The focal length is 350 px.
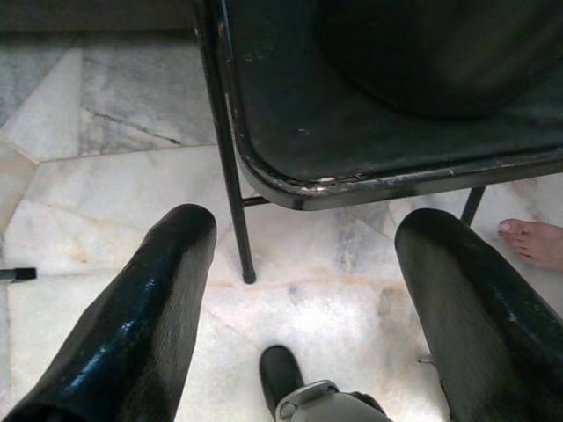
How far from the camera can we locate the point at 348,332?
25.04 inches

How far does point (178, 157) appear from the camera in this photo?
722 mm

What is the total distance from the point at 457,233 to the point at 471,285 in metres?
0.018

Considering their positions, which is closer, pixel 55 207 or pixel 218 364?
pixel 218 364

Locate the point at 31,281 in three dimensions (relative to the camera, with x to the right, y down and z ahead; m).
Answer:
(-0.459, 0.128, 0.631)

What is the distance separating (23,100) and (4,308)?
0.438 meters

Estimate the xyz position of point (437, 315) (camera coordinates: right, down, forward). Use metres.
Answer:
(0.037, 0.025, 0.084)

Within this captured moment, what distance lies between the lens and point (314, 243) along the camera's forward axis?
2.237 feet

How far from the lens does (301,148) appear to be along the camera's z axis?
0.268 metres

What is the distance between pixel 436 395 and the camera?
0.613 m

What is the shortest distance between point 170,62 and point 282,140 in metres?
0.653

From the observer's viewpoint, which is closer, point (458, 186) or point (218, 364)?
point (458, 186)

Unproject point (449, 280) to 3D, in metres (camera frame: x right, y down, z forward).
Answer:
(0.037, 0.015, 0.078)

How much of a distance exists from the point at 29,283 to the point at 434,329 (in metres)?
0.745

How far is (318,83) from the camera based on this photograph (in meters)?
0.289

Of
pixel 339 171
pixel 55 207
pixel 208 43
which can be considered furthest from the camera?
pixel 55 207

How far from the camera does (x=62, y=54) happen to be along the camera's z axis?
796mm

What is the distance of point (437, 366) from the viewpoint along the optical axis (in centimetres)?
8.4

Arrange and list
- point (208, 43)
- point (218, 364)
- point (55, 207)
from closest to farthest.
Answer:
1. point (208, 43)
2. point (218, 364)
3. point (55, 207)

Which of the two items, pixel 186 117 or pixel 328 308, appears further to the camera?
pixel 186 117

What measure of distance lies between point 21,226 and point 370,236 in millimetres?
673

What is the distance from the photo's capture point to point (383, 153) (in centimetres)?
27.1

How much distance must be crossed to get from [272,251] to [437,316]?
59.3 cm
